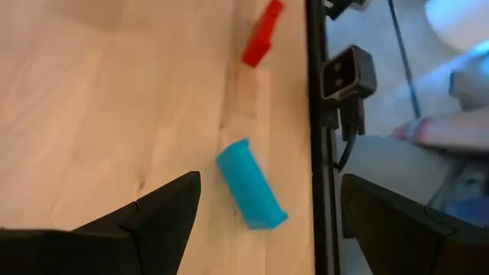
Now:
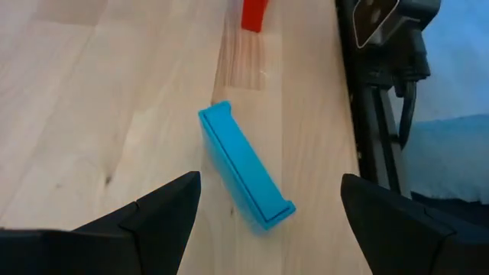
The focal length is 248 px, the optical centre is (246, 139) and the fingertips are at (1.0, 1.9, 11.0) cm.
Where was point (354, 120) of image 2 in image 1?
[312, 147]
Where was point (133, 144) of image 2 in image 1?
[160, 155]
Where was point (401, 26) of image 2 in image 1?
[353, 94]
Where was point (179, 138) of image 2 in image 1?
[196, 153]
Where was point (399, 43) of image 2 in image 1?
[350, 105]
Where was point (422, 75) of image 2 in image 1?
[360, 133]
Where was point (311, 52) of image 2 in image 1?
[289, 90]
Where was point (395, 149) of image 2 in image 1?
[335, 172]
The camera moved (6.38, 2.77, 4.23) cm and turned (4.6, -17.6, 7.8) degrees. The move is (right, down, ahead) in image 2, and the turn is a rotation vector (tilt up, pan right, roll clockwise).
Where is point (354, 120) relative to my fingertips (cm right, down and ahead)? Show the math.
Match in image 1: (312, 147)
Lens distortion: small
Corrected for the turn = (312, 147) rotated by (-4.6, 17.6, -7.8) degrees = (406, 154)
Shift in x = 406 − 354 = 52 px
Pixels from centre = 406 − 246 = 160 px
Depth = (focal length × move right − pixels from centre × move ahead) / shift = (248 × 6.38 − 160 × 4.23) / 52 = (1582.24 − 676.8) / 52 = 905.44 / 52 = 17.4 cm
Right of the camera = (x − centre x) × depth / focal length = (354 − 246) × 17.4 / 248 = 7.6 cm
Down from the camera = (y − centre y) × depth / focal length = (120 − 139) × 17.4 / 248 = -1.3 cm
From the fingertips = (right, down, depth) − fingertips = (7.6, -1.3, 17.4) − (1.0, 1.9, 11.0) = (6.6, -3.2, 6.4) cm
Between the fingers? no
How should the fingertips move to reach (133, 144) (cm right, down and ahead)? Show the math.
Match in image 1: (160, 155)
Lens distortion: small
Corrected for the turn = (160, 155) rotated by (-4.6, 17.6, -7.8) degrees = (243, 180)
Shift in x = 243 − 133 = 110 px
Pixels from centre = 243 − 246 = -3 px
Depth = (focal length × move right − pixels from centre × move ahead) / shift = (248 × 6.38 − (-3) × 4.23) / 110 = (1582.24 − (-12.69)) / 110 = 1594.93 / 110 = 14.5 cm
Right of the camera = (x − centre x) × depth / focal length = (133 − 246) × 14.5 / 248 = -6.6 cm
Down from the camera = (y − centre y) × depth / focal length = (144 − 139) × 14.5 / 248 = 0.3 cm
From the fingertips = (right, down, depth) − fingertips = (-6.6, 0.3, 14.5) − (1.0, 1.9, 11.0) = (-7.6, -1.6, 3.5) cm
Between the fingers? no
